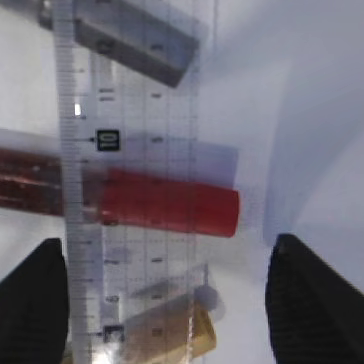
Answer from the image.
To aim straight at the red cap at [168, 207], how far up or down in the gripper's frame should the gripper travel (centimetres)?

1.1 centimetres up.

